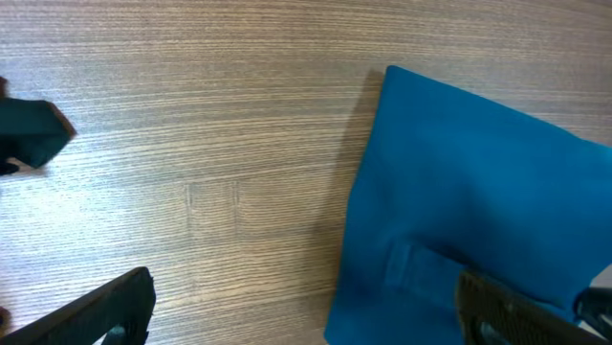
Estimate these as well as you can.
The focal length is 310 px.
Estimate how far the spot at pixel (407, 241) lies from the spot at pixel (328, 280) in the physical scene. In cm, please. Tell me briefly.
About 7.7 cm.
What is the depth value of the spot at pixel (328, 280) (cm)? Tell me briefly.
26.8 cm, roughly.
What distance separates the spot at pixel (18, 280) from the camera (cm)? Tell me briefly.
21.4 cm from the camera.
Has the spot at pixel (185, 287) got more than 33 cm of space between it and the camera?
No.
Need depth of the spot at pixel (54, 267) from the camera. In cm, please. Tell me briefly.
Close to 21.9 cm.
